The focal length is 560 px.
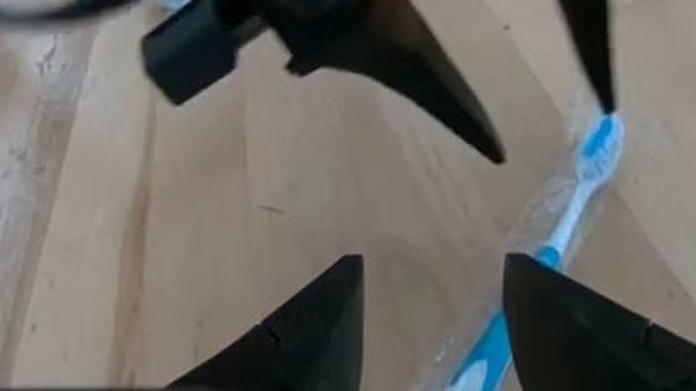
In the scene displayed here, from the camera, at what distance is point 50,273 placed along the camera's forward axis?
0.236 m

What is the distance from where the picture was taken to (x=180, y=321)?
0.678 ft

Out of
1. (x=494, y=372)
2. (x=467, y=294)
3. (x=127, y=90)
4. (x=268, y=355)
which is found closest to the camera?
(x=268, y=355)

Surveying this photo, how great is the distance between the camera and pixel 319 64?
15.4cm

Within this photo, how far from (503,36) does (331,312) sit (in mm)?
237

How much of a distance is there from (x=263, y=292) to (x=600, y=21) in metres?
0.144

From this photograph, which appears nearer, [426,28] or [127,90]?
[426,28]

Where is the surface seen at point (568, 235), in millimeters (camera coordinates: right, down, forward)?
(79, 14, 195)

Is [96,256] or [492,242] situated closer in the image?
[492,242]

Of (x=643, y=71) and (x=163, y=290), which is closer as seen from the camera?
(x=163, y=290)

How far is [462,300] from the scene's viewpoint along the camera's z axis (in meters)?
0.188

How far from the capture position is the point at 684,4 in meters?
0.265

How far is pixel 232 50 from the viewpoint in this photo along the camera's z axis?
0.511ft

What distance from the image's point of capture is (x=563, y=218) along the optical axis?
0.653 feet

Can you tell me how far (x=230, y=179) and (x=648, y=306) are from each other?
173 millimetres

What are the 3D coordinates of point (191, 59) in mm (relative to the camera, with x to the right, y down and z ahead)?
(-44, -38, 157)

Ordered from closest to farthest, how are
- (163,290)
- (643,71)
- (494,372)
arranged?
1. (494,372)
2. (163,290)
3. (643,71)

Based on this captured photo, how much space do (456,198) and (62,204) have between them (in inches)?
7.11

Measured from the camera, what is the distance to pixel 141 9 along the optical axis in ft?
1.232

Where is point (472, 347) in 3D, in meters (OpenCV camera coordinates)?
(0.040, 0.048, 0.176)

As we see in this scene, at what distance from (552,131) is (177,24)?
0.154 m

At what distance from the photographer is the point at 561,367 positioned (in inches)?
3.07

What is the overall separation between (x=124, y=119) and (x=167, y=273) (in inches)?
4.45
